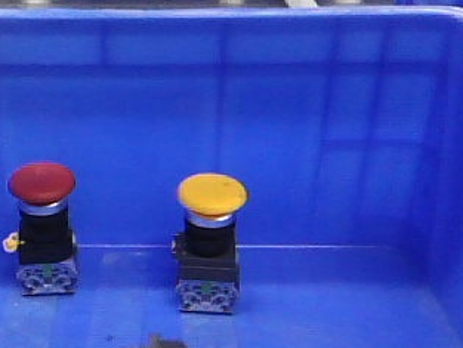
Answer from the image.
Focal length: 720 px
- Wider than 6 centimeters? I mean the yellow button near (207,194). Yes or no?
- No
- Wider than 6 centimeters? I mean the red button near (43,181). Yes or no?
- No
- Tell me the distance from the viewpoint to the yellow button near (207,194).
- Depth: 39.0 centimeters.
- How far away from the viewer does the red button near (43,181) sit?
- It's 40.5 centimeters away.
